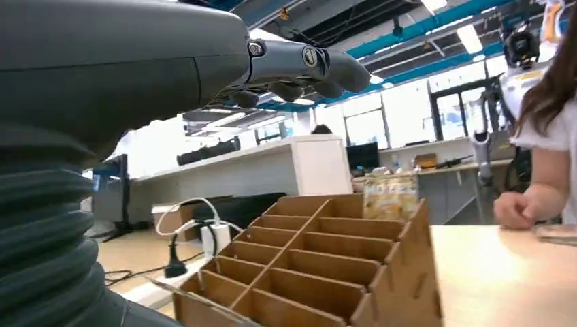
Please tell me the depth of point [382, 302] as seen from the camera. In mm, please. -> 194
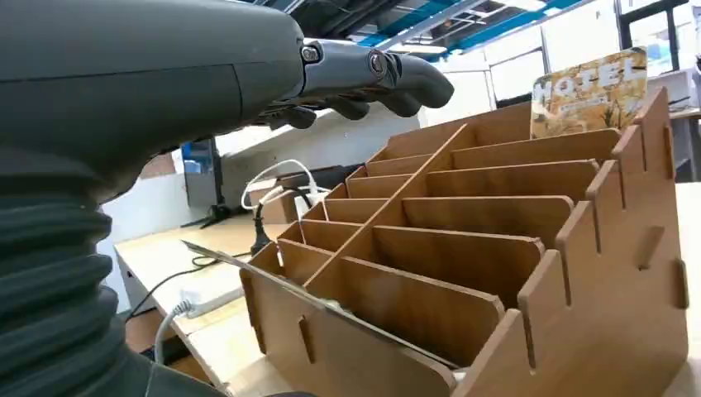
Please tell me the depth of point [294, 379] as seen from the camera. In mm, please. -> 214
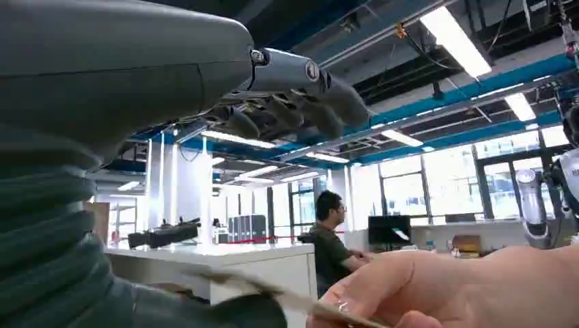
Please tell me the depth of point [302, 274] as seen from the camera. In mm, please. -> 527
